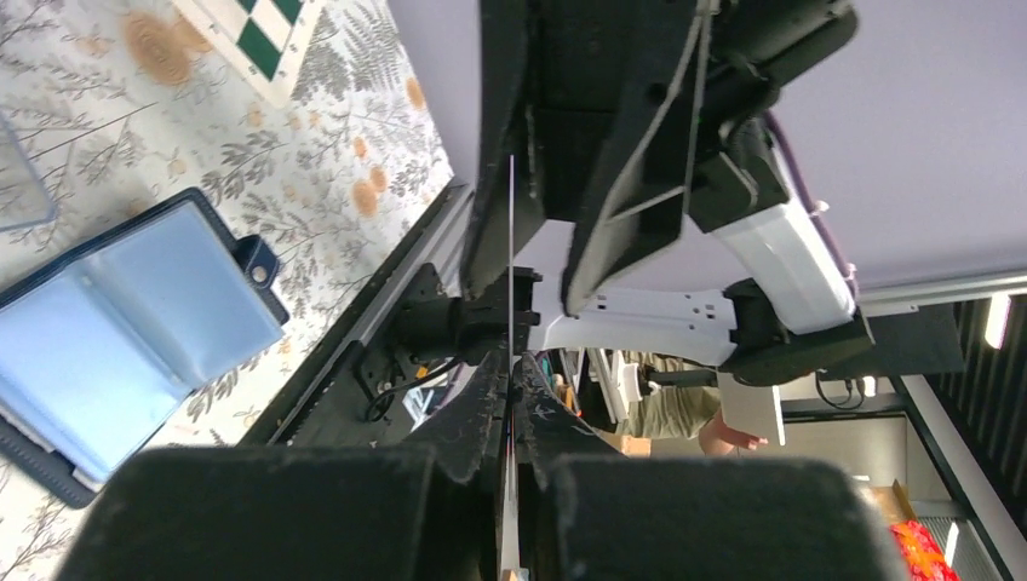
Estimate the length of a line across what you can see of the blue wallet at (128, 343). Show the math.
Physical size ≈ 9.9 cm
Opposite edges: (56, 259), (180, 403)
Size in pixels = sqrt((180 - 56)^2 + (403 - 259)^2) = 190 px
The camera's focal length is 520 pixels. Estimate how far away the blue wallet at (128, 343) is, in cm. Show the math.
Depth = focal length * physical size / size in pixels = 520 * 9.9 / 190 = 27.1 cm
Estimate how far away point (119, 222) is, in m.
0.30
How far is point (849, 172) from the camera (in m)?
0.67
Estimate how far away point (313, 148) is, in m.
0.47
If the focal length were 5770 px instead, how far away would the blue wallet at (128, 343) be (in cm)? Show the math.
Depth = focal length * physical size / size in pixels = 5770 * 9.9 / 190 = 300.6 cm
